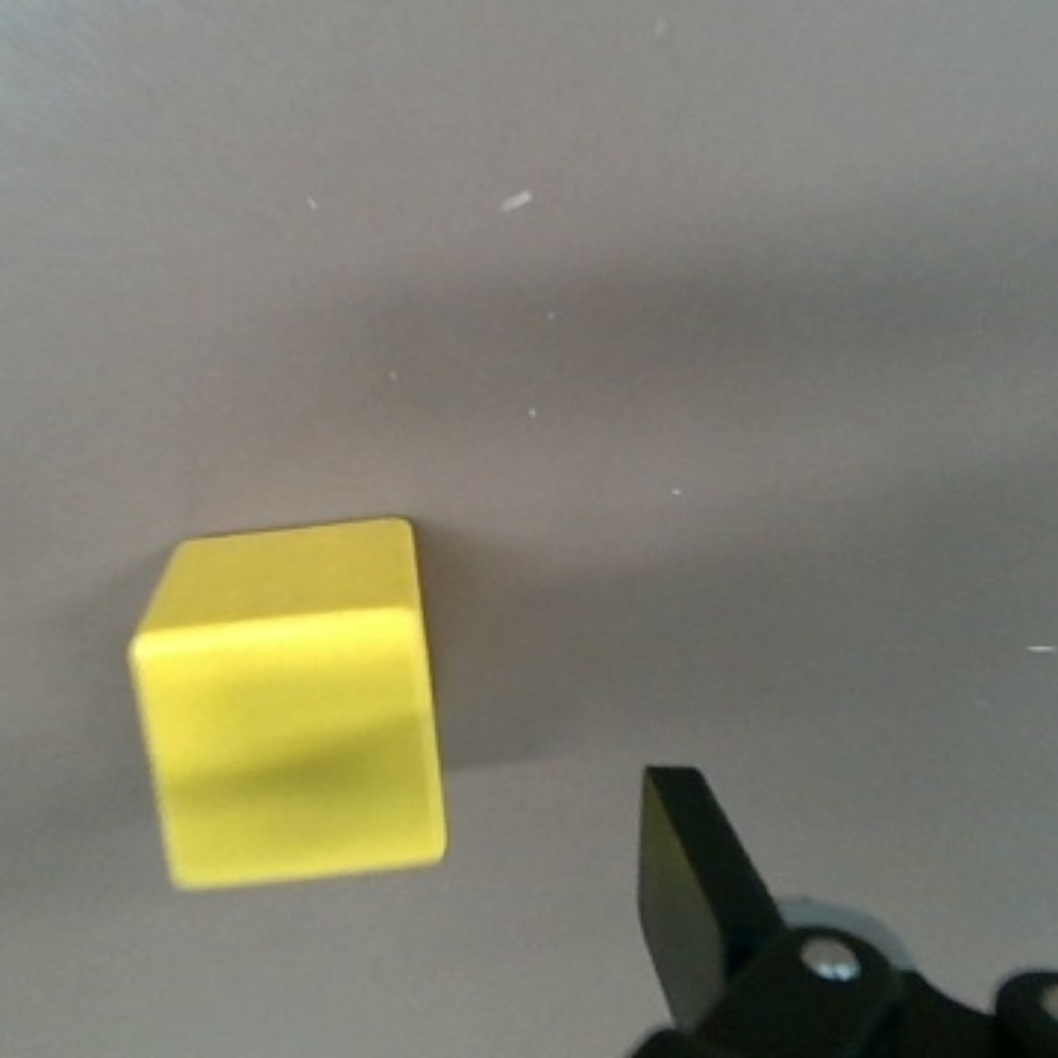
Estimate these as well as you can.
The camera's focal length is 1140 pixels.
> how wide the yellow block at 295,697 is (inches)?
1.9 in.
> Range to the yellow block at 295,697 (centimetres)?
18.7 cm.
